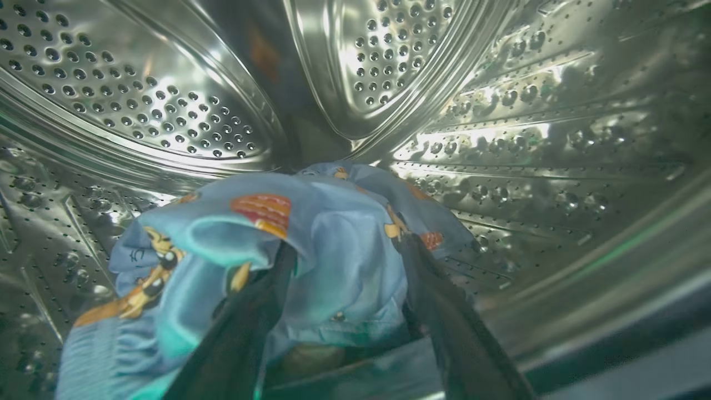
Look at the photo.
Of the surface at <564, 108> and the surface at <455, 24>, which sits deeper in the scene? Between the surface at <564, 108> and the surface at <455, 24>, the more distant from the lens is the surface at <455, 24>.
From this vantage point, how far off is the surface at <494, 95>? Use cm. The distance from the camera to the surface at <494, 95> is 20.4 cm.
I'd like the distance from the camera to the surface at <444, 178>. Use cm. The distance between the camera and the surface at <444, 178> comes out to 22.8 cm.
Of the surface at <550, 40> and the surface at <431, 157>, which is a longer way from the camera? Of the pair the surface at <550, 40> and the surface at <431, 157>, the one farther out is the surface at <431, 157>.
